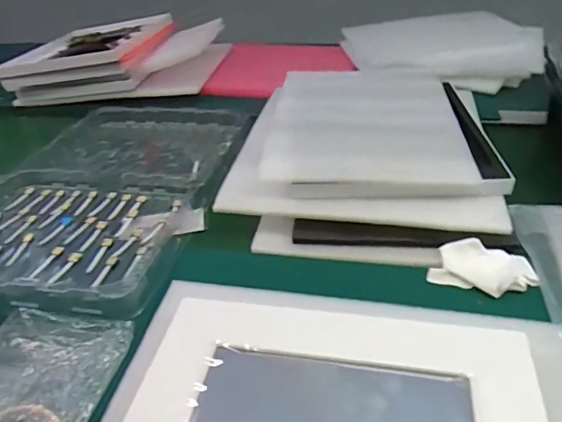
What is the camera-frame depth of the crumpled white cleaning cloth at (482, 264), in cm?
48.7
